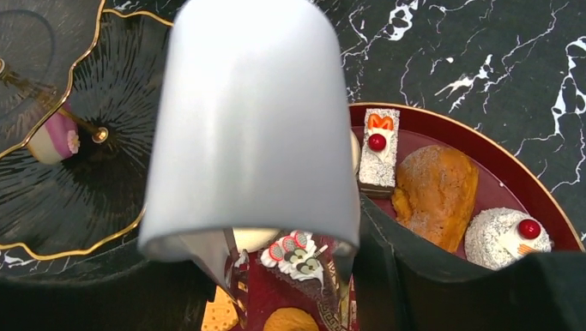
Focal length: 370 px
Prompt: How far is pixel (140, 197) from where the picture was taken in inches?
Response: 13.2 inches

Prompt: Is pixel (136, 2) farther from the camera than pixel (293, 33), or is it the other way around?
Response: pixel (136, 2)

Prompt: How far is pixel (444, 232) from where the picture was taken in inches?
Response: 10.5 inches

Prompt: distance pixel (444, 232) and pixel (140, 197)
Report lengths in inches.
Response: 10.1 inches

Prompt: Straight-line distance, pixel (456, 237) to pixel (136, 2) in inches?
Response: 16.5 inches

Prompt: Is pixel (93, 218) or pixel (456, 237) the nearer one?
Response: pixel (456, 237)

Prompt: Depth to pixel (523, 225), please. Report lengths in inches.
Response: 9.4 inches

